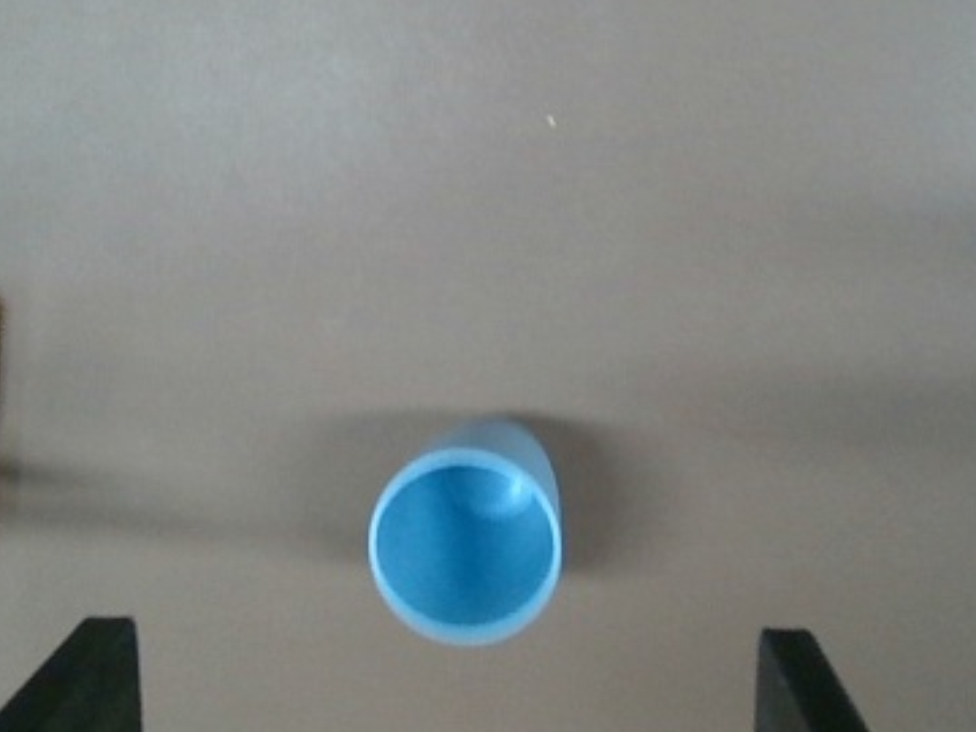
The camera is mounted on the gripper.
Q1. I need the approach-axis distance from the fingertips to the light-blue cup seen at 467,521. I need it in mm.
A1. 351

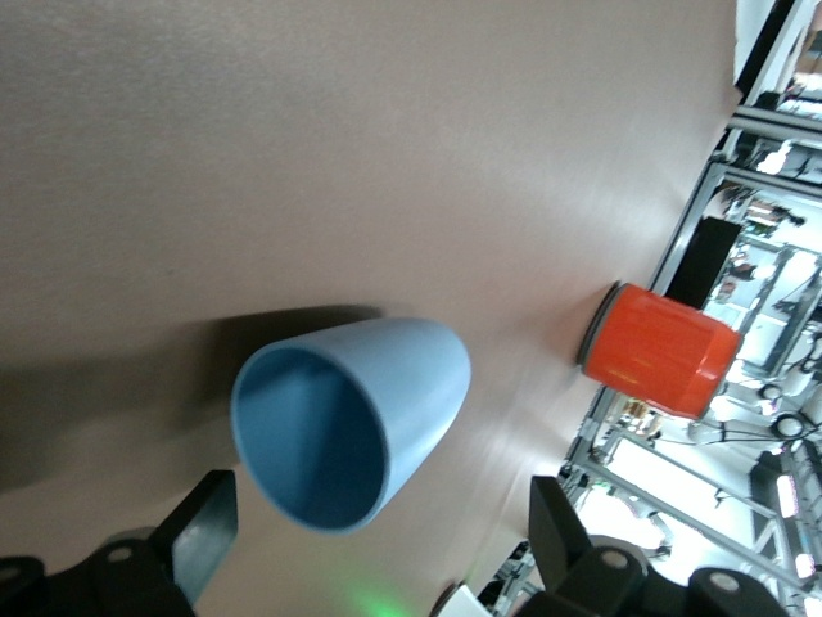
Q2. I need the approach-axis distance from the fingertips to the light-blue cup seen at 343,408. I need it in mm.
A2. 71

